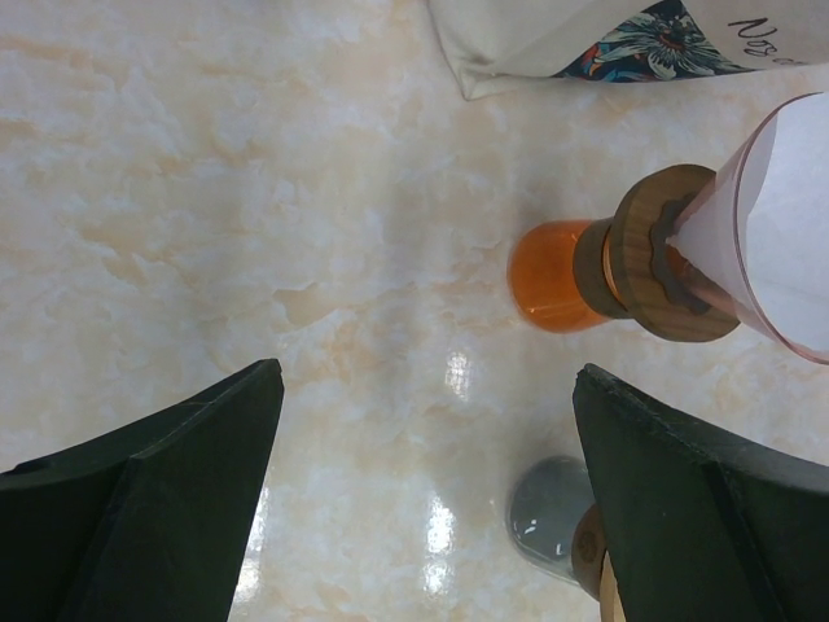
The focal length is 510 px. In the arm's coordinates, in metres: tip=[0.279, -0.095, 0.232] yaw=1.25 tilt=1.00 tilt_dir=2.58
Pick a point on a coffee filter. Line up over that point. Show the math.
Coffee filter: pixel (777, 220)
Spot straight below the gripper: (324, 365)
Error right in the picture: about 0.142 m
Error up in the picture: about 0.057 m
Picture right, in the arm's axes = (cos(yaw), sin(yaw)) = (cos(1.25), sin(1.25)) = (0.315, 0.949)
Picture up, in the arm's axes = (-sin(yaw), cos(yaw)) = (-0.949, 0.315)
Move = error right * picture right + error up * picture up = 0.142 * (0.315, 0.949) + 0.057 * (-0.949, 0.315) = (-0.009, 0.153) m
New position = tip + move = (0.279, -0.095) + (-0.009, 0.153) = (0.270, 0.058) m
Length of the move = sqrt((-0.009)^2 + 0.153^2) = 0.153 m
Already lined up (within 0.02 m)? 0.153 >= 0.02, so no
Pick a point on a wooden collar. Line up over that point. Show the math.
Wooden collar: pixel (654, 253)
Spot straight below the gripper: (324, 365)
Error right in the picture: about 0.154 m
Error up in the picture: about 0.060 m
Picture right, in the arm's axes = (cos(yaw), sin(yaw)) = (cos(1.25), sin(1.25)) = (0.315, 0.949)
Picture up, in the arm's axes = (-sin(yaw), cos(yaw)) = (-0.949, 0.315)
Move = error right * picture right + error up * picture up = 0.154 * (0.315, 0.949) + 0.060 * (-0.949, 0.315) = (-0.008, 0.165) m
New position = tip + move = (0.279, -0.095) + (-0.008, 0.165) = (0.271, 0.070) m
Length of the move = sqrt((-0.008)^2 + 0.165^2) = 0.165 m
Already lined up (within 0.02 m)? 0.165 >= 0.02, so no
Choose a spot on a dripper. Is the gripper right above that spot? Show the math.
Dripper: pixel (806, 340)
Spot straight below the gripper: (324, 365)
Error right in the picture: about 0.163 m
Error up in the picture: about 0.012 m
Picture right, in the arm's axes = (cos(yaw), sin(yaw)) = (cos(1.25), sin(1.25)) = (0.315, 0.949)
Picture up, in the arm's axes = (-sin(yaw), cos(yaw)) = (-0.949, 0.315)
Move = error right * picture right + error up * picture up = 0.163 * (0.315, 0.949) + 0.012 * (-0.949, 0.315) = (0.040, 0.158) m
New position = tip + move = (0.279, -0.095) + (0.040, 0.158) = (0.319, 0.063) m
Length of the move = sqrt(0.040^2 + 0.158^2) = 0.163 m
Lined up (within 0.02 m)? 0.163 >= 0.02, so no
